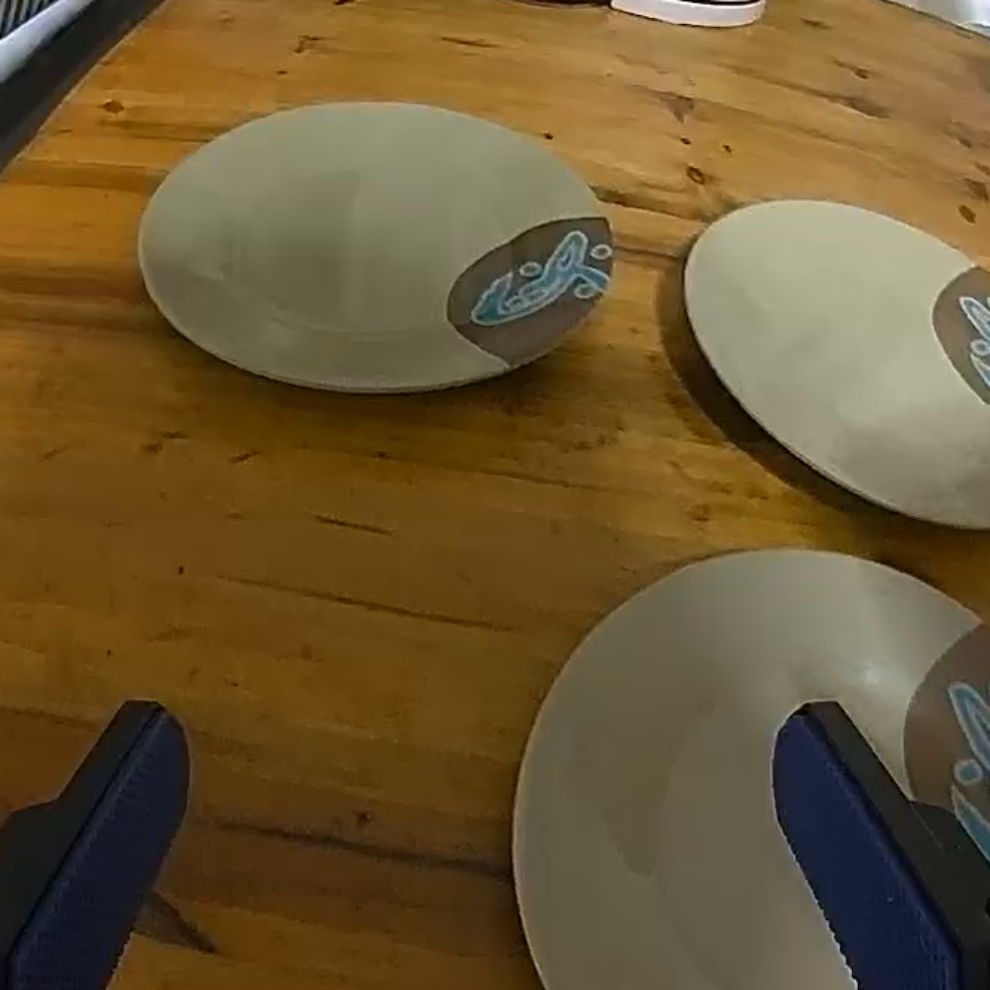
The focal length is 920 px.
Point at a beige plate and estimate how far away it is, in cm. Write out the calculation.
Location: (358, 244)
Opposite edges: (138, 247), (611, 247)
Size in pixels = 611 - 138 = 473 px
Physical size ~ 14.8 cm
Distance = focal length * physical size / size in pixels = 920 * 14.8 / 473 = 28.8 cm
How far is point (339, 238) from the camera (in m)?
0.29
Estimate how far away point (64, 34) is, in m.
0.45
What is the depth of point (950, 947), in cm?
6.6
